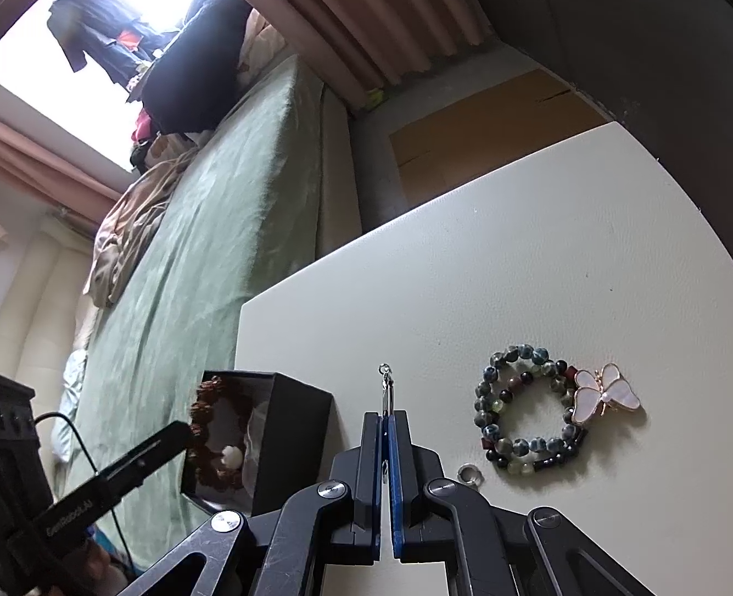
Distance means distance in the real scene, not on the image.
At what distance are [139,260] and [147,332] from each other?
620 millimetres

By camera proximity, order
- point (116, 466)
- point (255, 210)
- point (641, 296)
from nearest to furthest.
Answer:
point (116, 466)
point (641, 296)
point (255, 210)

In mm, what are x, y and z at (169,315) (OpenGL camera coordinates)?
(-359, -23, -544)

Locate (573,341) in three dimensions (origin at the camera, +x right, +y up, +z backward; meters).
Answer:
(0.117, -0.022, -0.165)

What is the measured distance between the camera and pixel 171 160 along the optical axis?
1.38 meters

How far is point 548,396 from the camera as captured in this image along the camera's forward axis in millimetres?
161

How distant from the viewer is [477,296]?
21.6 centimetres

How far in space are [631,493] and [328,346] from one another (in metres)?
0.24

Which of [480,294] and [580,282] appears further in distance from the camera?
[480,294]

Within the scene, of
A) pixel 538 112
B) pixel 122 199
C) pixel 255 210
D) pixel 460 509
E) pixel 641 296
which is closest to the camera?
pixel 460 509

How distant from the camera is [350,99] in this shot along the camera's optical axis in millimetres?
1331

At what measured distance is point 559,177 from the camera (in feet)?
0.70

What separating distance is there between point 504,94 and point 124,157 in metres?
2.06

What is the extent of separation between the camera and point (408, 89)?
52.70 inches

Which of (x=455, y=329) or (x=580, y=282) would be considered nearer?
(x=580, y=282)

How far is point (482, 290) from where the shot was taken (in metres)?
0.22

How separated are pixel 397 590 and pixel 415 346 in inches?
6.48

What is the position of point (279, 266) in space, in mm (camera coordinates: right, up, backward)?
(-132, 49, -502)

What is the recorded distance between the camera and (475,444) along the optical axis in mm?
174

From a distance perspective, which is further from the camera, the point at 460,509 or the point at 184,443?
the point at 184,443

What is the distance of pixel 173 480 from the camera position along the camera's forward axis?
1.075 feet

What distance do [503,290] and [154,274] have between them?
87.4 centimetres

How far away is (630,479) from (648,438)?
0.02 metres
